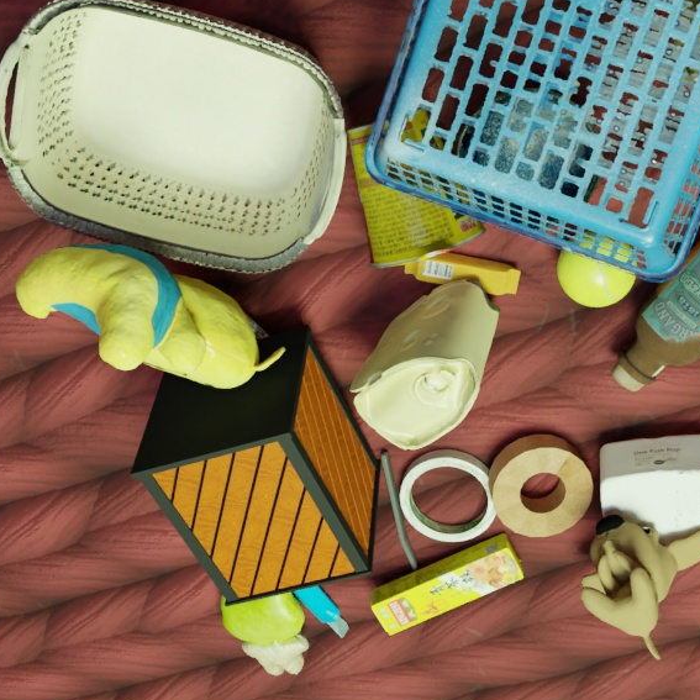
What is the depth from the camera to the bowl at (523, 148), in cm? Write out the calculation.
Edges: (530, 77), (531, 236)
Real size parallel to the image plane ≈ 12.8 cm
Size in the image = √((531 - 530)² + (236 - 77)²) = 159 px
Focal length ≈ 1130 px
Depth = focal length · real size / size in the image = 1130 · 12.8 / 159 = 91.0 cm
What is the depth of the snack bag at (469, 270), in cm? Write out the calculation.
Edges: (405, 265), (518, 288)
Real size parallel to the image plane ≈ 10.0 cm
Size in the image = √((518 - 405)² + (288 - 265)²) = 115 px
Depth = focal length · real size / size in the image = 1130 · 10.0 / 115 = 98.3 cm
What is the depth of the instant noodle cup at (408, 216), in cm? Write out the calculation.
Edges: (370, 124), (399, 266)
Real size parallel to the image plane ≈ 11.8 cm
Size in the image = √((399 - 370)² + (266 - 124)²) = 145 px
Depth = focal length · real size / size in the image = 1130 · 11.8 / 145 = 92.0 cm
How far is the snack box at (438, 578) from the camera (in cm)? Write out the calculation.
Edges: (374, 616), (516, 554)
Real size parallel to the image plane ≈ 15.0 cm
Size in the image = √((516 - 374)² + (616 - 554)²) = 155 px
Depth = focal length · real size / size in the image = 1130 · 15.0 / 155 = 109.4 cm
